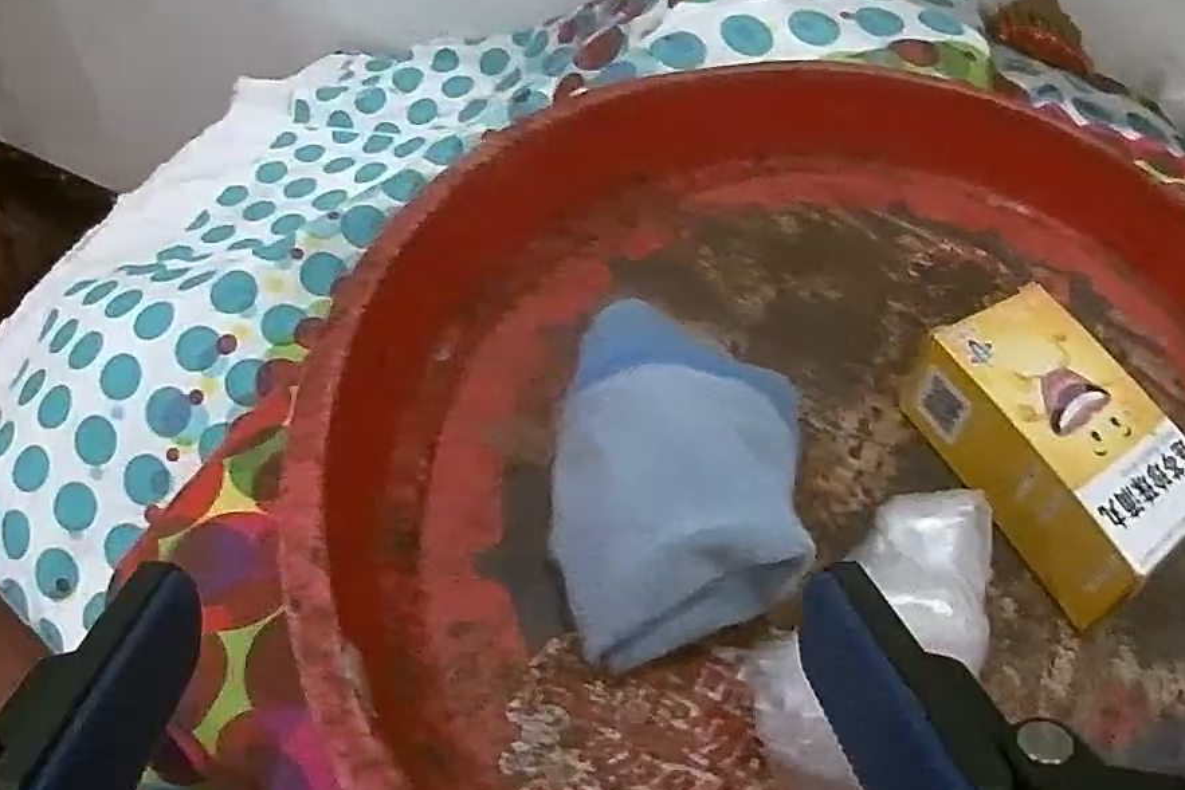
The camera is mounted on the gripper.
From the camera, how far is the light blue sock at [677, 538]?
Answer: About 15.3 cm
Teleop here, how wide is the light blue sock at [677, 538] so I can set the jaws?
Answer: About 5.2 cm
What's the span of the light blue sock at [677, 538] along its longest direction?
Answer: About 7.4 cm
